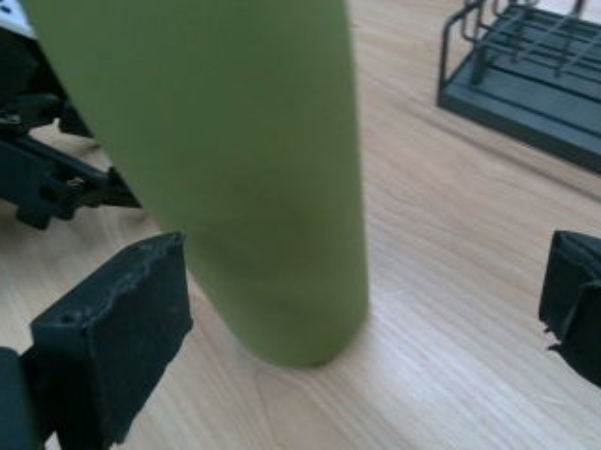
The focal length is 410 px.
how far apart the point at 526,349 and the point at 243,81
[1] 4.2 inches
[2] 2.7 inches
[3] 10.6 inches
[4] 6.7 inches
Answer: 4
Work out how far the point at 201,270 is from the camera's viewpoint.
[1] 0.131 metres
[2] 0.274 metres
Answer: 1
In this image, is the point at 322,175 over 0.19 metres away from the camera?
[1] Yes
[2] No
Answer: 2
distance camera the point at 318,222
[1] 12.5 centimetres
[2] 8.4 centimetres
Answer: 1
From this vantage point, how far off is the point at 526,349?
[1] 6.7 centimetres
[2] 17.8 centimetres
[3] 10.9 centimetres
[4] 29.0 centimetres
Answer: 2
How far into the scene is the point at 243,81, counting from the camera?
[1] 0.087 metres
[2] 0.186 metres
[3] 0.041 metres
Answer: 1
